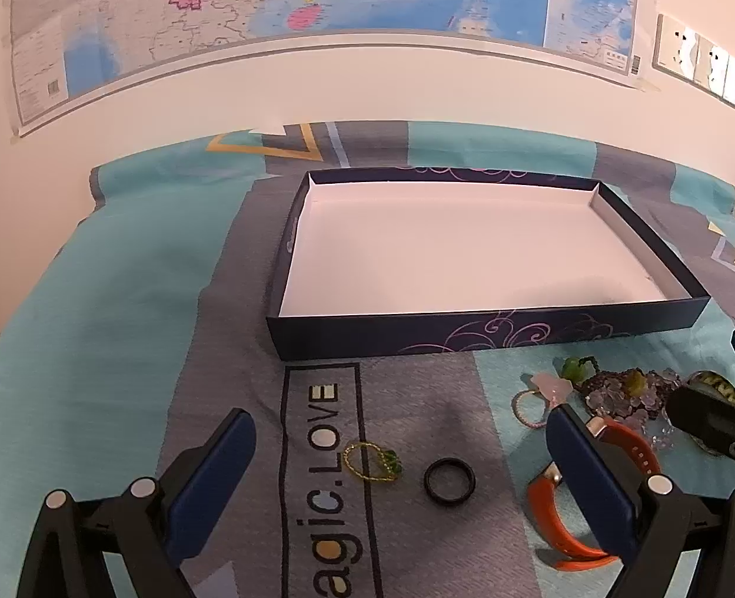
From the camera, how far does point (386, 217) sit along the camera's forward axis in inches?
11.71

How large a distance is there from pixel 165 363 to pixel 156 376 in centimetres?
1.1

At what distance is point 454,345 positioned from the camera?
187 millimetres

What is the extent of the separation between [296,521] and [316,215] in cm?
24.0

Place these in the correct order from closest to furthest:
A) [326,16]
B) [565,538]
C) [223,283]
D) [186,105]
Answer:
[565,538] < [223,283] < [326,16] < [186,105]

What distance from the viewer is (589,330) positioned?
0.605ft

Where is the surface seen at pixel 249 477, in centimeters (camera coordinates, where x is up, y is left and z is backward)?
(-7.8, 5.4, -14.1)

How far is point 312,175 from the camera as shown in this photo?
1.016 ft

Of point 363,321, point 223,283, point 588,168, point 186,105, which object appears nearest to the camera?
point 363,321

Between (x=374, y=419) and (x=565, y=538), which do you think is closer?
(x=565, y=538)

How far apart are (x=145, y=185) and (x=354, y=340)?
0.393 m

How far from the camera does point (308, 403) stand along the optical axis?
0.171 meters

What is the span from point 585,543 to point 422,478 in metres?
0.082

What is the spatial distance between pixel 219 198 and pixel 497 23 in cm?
36.5

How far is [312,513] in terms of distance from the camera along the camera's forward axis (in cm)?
12.9

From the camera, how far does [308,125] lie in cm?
38.1

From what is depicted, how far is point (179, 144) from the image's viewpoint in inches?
15.06

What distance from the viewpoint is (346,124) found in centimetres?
38.2

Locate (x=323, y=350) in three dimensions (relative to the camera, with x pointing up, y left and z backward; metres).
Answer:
(-0.027, 0.023, -0.187)

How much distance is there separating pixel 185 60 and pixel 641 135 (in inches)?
24.20

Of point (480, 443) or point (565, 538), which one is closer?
point (565, 538)

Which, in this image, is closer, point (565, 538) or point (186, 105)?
point (565, 538)

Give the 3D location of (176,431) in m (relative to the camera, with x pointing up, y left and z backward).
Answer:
(-0.066, 0.099, -0.157)
